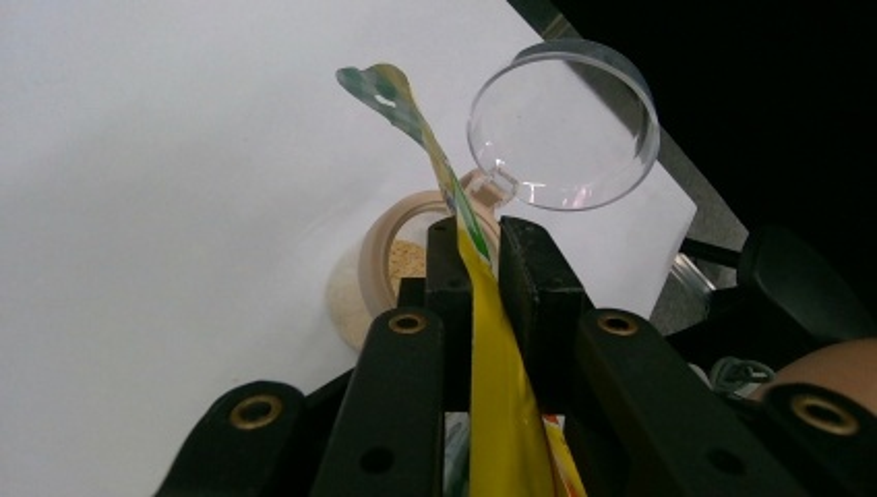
How about the lid, does it exceed 3.9 cm across? Reply YES or NO.
Answer: YES
Distance of the lid at [563, 125] relative to the jar at [387, 266], in centimetres? Answer in a sentence.
Answer: As the crow flies, the jar to the lid is 10.0 cm.
Please report the distance between the lens and the jar. Measure in centimetres. Tell me briefly.
Answer: The jar lies at roughly 20.3 cm from the camera.
Which one is less deep in the scene, the lid or the packet? Answer in a sentence.
Answer: Comparing the lid with the packet, the nearer to the camera is the packet.
